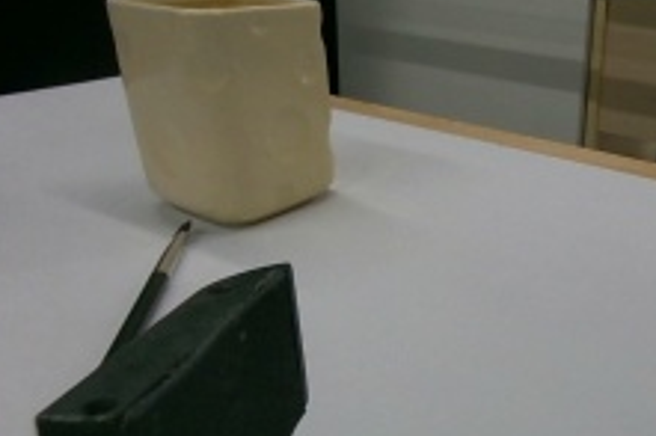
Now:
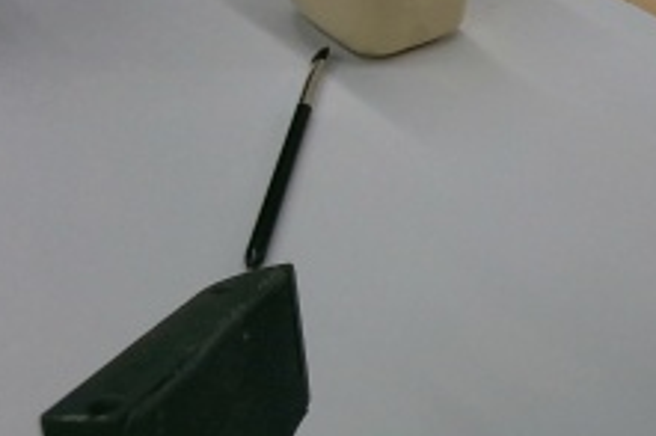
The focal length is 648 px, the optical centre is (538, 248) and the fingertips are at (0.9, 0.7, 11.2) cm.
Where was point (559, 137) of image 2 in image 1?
[449, 258]
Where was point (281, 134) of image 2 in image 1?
[130, 302]
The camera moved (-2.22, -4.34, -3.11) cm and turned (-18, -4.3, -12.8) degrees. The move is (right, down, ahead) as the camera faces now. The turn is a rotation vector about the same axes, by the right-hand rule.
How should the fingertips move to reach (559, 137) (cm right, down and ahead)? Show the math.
In image 1: (449, 258)
Lens distortion: small
Without the rotation = (449, 258) rotated by (18, 4.3, 12.8) degrees = (518, 35)
Shift in y = 35 - 137 = -102 px
Pixels from centre = 35 - 248 = -213 px
Depth = (focal length × move down - pixels from centre × move ahead) / shift = (648 × (-4.34) - (-213) × (-3.11)) / (-102) = (-2812.32 - 662.43) / (-102) = -3474.75 / (-102) = 34.1 cm
Right of the camera = (x - centre x) × depth / focal length = (559 - 538) × 34.1 / 648 = 1.1 cm
Down from the camera = (y - centre y) × depth / focal length = (137 - 248) × 34.1 / 648 = -5.8 cm
Offset = (right, down, depth) - fingertips = (1.1, -5.8, 34.1) - (0.9, 0.7, 11.2) = (0.2, -6.5, 22.9) cm
If I closed now, would that point be between the fingertips? no
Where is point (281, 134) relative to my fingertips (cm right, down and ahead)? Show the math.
In image 1: (130, 302)
Lens distortion: small
Without the rotation = (130, 302) rotated by (18, 4.3, 12.8) degrees = (200, 11)
Shift in y = 11 - 134 = -123 px
Pixels from centre = 11 - 248 = -237 px
Depth = (focal length × move down - pixels from centre × move ahead) / shift = (648 × (-4.34) - (-237) × (-3.11)) / (-123) = (-2812.32 - 737.07) / (-123) = -3549.39 / (-123) = 28.9 cm
Right of the camera = (x - centre x) × depth / focal length = (281 - 538) × 28.9 / 648 = -11.5 cm
Down from the camera = (y - centre y) × depth / focal length = (134 - 248) × 28.9 / 648 = -5.1 cm
Offset = (right, down, depth) - fingertips = (-11.5, -5.1, 28.9) - (0.9, 0.7, 11.2) = (-12.4, -5.8, 17.7) cm
If I closed now, would that point be between the fingertips? no
